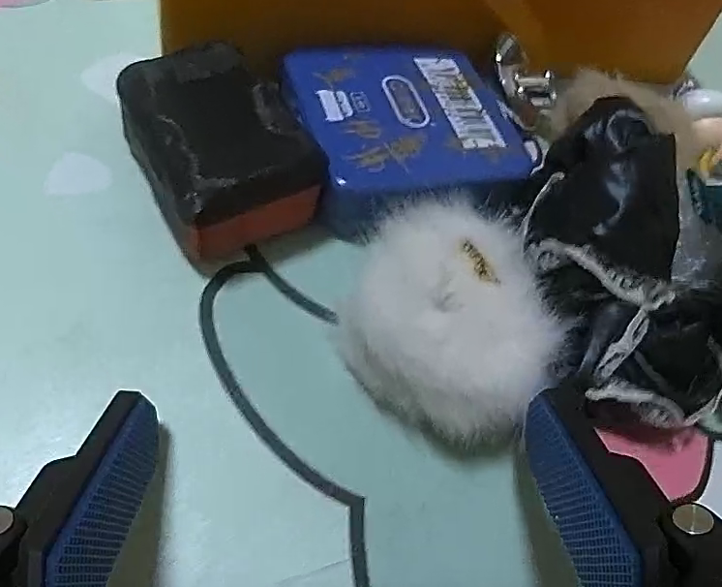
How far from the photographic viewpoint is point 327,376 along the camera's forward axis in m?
0.145

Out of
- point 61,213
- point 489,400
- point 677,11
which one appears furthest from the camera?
point 677,11

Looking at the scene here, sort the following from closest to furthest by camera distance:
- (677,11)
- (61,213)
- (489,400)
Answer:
(489,400)
(61,213)
(677,11)

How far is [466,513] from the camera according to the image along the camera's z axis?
0.133 meters

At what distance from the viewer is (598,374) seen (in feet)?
0.425

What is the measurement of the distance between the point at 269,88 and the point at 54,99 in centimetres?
8.2

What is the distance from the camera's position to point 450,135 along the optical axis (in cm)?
16.4

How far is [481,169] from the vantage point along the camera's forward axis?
16.0 centimetres

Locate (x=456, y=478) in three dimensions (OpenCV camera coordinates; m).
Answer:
(0.023, 0.044, 0.137)

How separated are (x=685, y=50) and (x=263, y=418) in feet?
0.814

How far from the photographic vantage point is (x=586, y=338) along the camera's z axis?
0.131 meters

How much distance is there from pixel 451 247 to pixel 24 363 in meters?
0.109

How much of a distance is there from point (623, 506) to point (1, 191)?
0.176 meters

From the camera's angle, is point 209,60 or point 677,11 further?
point 677,11

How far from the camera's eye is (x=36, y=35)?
0.190 meters

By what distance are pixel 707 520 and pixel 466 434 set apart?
6.3 cm

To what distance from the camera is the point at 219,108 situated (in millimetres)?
147

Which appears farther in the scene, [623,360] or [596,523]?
[623,360]

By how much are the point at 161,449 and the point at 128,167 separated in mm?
86

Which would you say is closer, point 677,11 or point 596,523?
point 596,523

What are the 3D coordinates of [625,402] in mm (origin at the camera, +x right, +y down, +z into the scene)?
(67, 29, 139)

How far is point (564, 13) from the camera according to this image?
19.8 centimetres

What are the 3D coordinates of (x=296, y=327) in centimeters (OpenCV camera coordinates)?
(-1.6, 0.9, 15.0)
